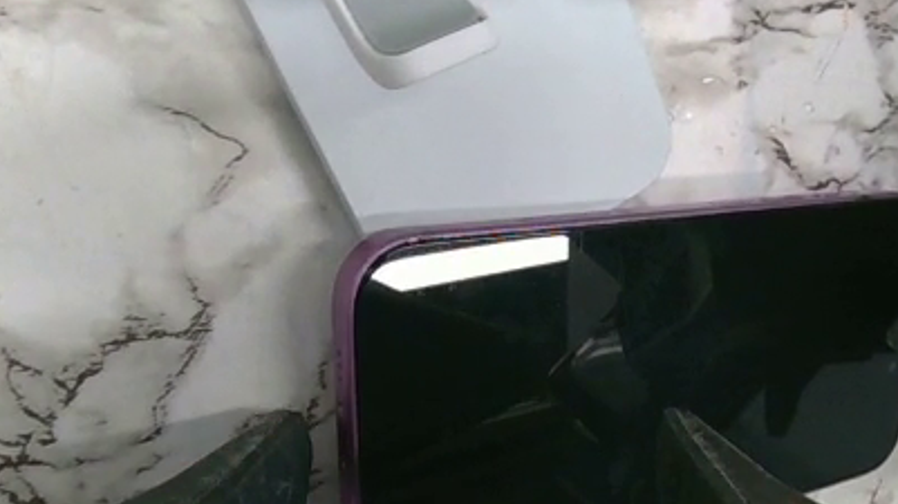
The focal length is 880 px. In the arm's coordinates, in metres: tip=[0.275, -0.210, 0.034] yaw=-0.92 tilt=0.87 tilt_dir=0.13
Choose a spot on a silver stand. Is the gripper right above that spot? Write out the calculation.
Silver stand: at (469, 19)
Spot straight below the gripper: (464, 422)
Offset right in the image: about -0.018 m
Offset up in the image: about 0.061 m
Image right, in the arm's axes = (cos(yaw), sin(yaw)) = (cos(-0.92), sin(-0.92)) = (0.606, -0.796)
Image up, in the arm's axes = (-sin(yaw), cos(yaw)) = (0.796, 0.606)
Move = offset right * image right + offset up * image up = -0.018 * (0.606, -0.796) + 0.061 * (0.796, 0.606) = (0.038, 0.051) m
Target = tip + move = (0.275, -0.210) + (0.038, 0.051) = (0.313, -0.159) m
Distance to move = sqrt(0.038^2 + 0.051^2) = 0.064 m
Lined up (within 0.02 m)? 0.064 >= 0.02, so no
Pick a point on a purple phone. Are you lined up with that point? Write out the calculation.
Purple phone: at (583, 377)
Spot straight below the gripper: (464, 422)
Offset right in the image: about 0.026 m
Offset up in the image: about 0.006 m
Image right, in the arm's axes = (cos(yaw), sin(yaw)) = (cos(-0.92), sin(-0.92)) = (0.606, -0.796)
Image up, in the arm's axes = (-sin(yaw), cos(yaw)) = (0.796, 0.606)
Move = offset right * image right + offset up * image up = 0.026 * (0.606, -0.796) + 0.006 * (0.796, 0.606) = (0.021, -0.017) m
Target = tip + move = (0.275, -0.210) + (0.021, -0.017) = (0.296, -0.227) m
Distance to move = sqrt(0.021^2 + (-0.017)^2) = 0.027 m
Lined up (within 0.02 m)? 0.027 >= 0.02, so no
